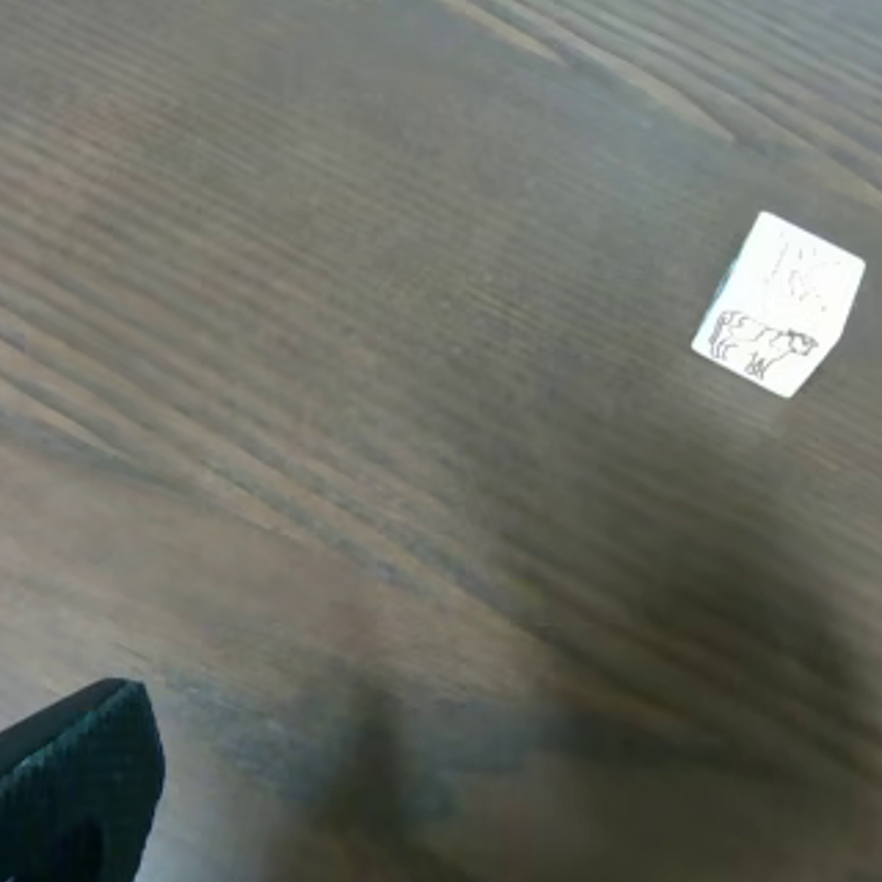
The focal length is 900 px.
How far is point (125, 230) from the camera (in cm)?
22.2
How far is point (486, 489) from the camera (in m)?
0.208
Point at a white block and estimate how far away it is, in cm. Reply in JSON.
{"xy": [778, 315], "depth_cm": 21.7}
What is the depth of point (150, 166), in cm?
23.3
